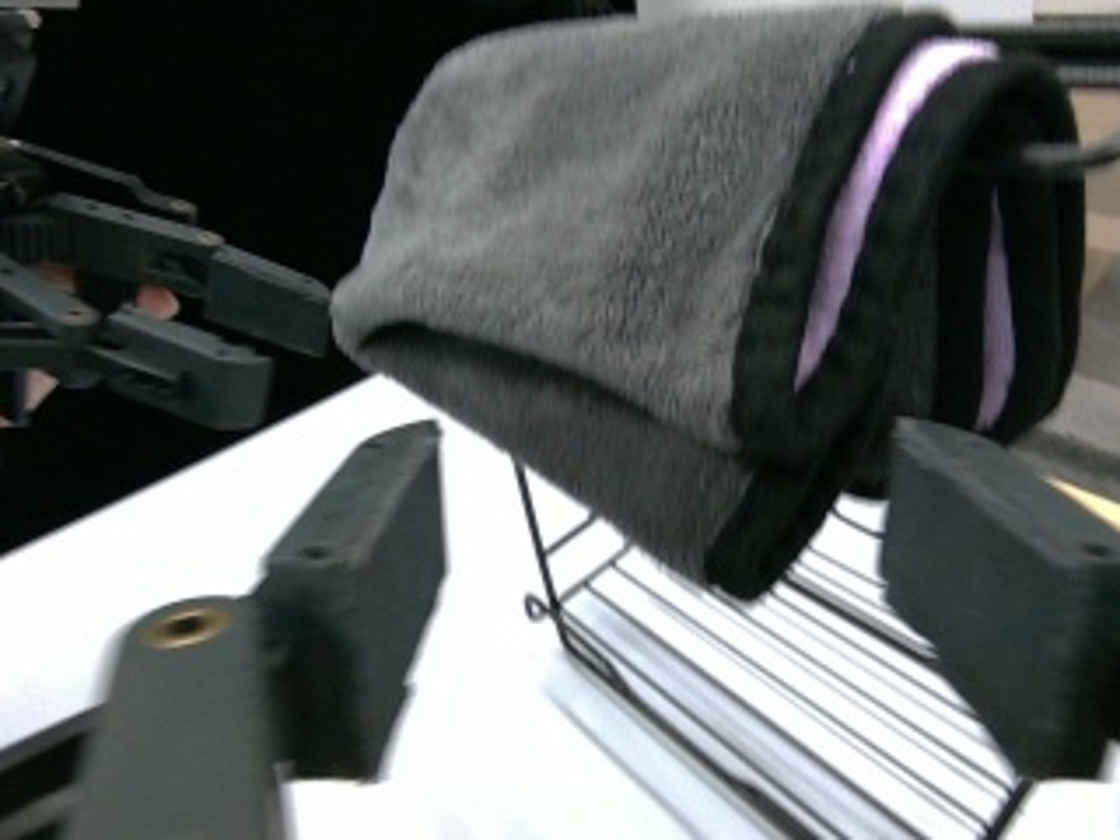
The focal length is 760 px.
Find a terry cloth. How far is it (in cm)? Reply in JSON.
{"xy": [708, 267], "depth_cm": 13.8}
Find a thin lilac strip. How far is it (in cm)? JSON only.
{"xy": [939, 54], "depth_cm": 12.3}
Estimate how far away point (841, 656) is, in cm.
35.6
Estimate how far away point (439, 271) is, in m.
0.180
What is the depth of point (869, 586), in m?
0.388
